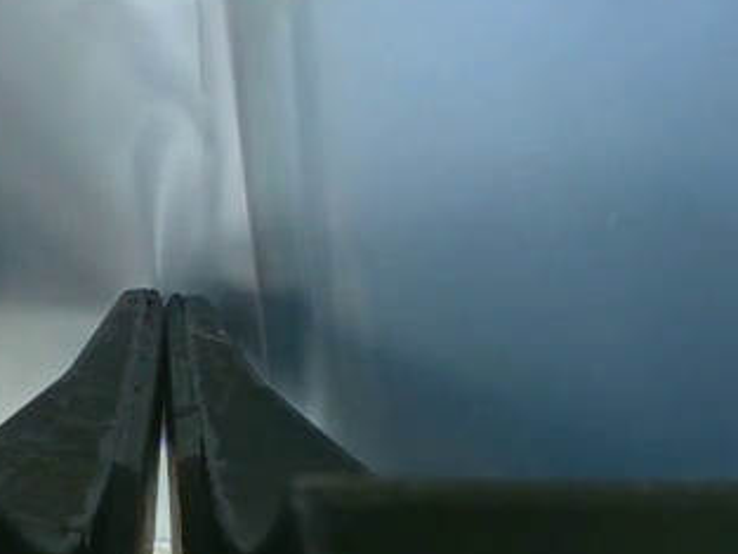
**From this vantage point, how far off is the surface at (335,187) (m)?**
0.121 m

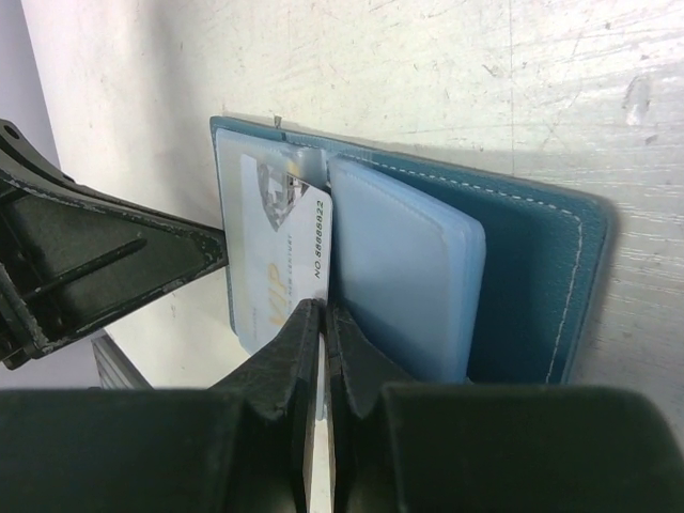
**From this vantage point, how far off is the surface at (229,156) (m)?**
0.179 m

